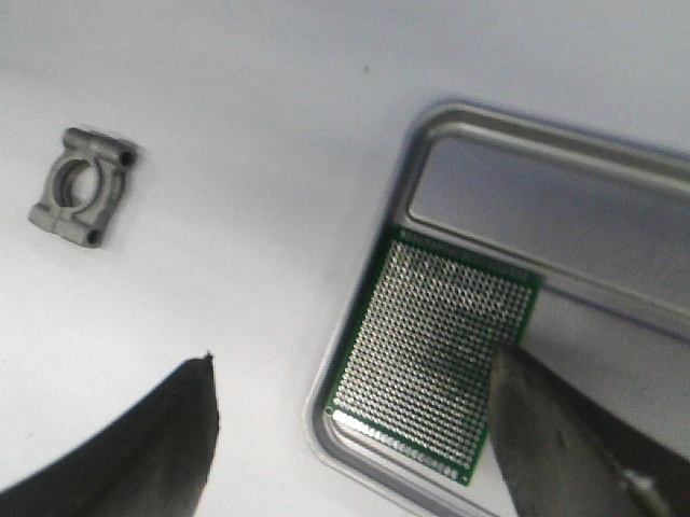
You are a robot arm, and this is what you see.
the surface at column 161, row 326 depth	24 cm.
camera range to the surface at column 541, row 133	20 cm.
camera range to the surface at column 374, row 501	20 cm.
